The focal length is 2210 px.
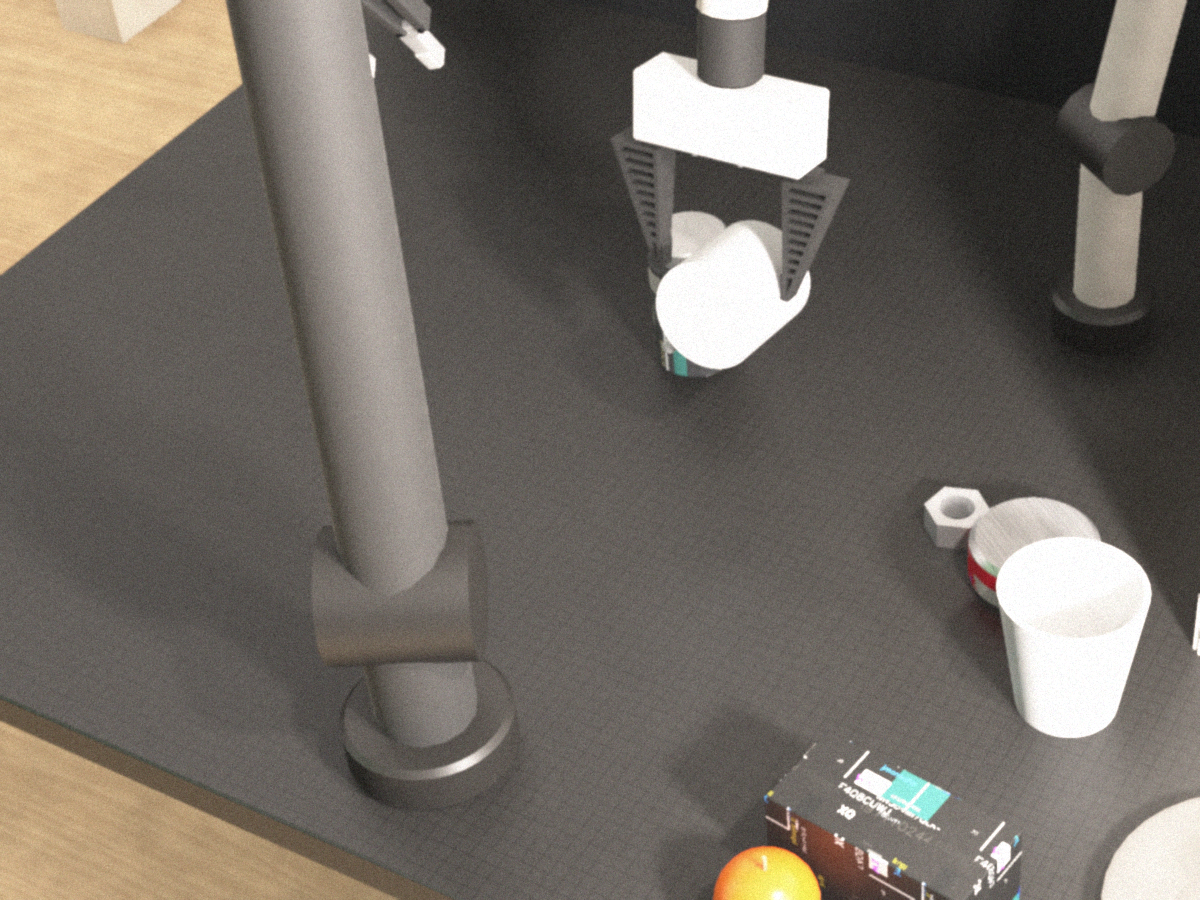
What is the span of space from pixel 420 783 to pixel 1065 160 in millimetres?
829

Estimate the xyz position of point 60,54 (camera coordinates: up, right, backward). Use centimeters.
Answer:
(68.1, -92.9, -380.0)

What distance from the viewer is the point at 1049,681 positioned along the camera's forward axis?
1.318 m

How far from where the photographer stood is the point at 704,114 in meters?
1.417

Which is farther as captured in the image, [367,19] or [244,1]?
[367,19]

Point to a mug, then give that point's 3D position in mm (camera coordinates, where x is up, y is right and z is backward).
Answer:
[727, 296], at (101, 84, -1449)

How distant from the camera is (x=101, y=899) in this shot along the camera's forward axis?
237.0 cm

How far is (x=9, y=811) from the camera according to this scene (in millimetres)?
2478

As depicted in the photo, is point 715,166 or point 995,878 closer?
point 995,878

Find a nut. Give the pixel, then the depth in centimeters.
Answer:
(949, 509), 150.9 centimeters

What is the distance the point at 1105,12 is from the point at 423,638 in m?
0.882

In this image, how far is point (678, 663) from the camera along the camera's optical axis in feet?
4.701

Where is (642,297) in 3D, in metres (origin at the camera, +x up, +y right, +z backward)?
(0.120, 0.034, -1.741)

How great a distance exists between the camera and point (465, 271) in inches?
70.48

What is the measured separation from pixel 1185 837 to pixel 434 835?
44.4 cm

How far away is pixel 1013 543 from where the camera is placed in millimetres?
1439

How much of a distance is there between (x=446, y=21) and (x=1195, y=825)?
45.29 inches

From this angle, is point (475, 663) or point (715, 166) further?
point (715, 166)

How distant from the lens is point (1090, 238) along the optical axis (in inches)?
62.51
